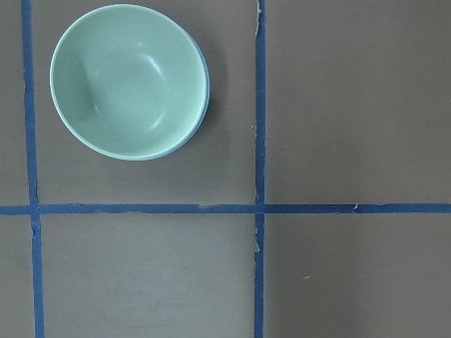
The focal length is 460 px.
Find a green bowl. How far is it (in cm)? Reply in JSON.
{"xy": [128, 78], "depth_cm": 46.4}
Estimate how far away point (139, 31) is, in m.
0.434
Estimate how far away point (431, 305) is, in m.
0.496
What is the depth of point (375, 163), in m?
0.483
